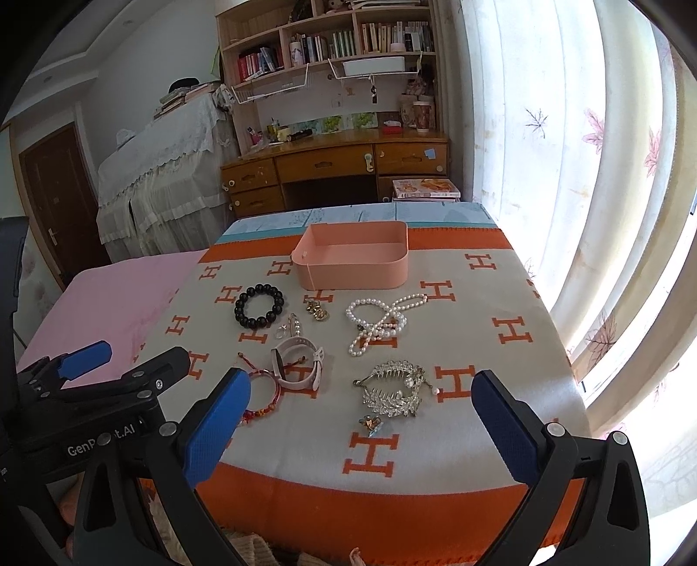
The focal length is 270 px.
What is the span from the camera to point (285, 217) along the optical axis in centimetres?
68.3

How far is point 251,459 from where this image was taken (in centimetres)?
24.1

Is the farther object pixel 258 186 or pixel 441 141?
pixel 258 186

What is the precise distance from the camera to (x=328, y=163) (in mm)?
1311

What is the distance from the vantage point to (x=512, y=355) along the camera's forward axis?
311 millimetres

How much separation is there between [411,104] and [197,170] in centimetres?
142.3

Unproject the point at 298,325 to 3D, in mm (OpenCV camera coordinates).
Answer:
(-83, 45, 393)

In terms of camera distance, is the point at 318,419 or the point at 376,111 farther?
the point at 376,111

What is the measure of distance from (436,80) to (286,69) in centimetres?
91.2

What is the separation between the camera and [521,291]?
398mm

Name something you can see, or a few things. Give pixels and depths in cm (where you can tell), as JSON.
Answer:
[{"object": "empty pink tray", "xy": [391, 272], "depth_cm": 42.7}, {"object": "black bead bracelet", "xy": [258, 305]}, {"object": "pink-strapped watch", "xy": [299, 364], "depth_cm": 33.8}, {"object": "pearl necklace", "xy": [379, 321]}, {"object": "silver hair comb", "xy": [393, 387], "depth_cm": 30.3}, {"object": "small earring", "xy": [370, 423], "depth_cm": 26.8}]

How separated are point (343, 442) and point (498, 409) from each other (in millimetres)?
220

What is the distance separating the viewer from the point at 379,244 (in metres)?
0.534

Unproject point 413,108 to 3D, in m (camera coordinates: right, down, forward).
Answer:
(0.377, -1.203, 1.392)

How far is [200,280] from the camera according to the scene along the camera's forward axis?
0.505 m

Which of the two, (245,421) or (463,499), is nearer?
(463,499)

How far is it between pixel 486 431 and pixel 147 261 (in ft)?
4.031

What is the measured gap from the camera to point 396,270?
1.404ft
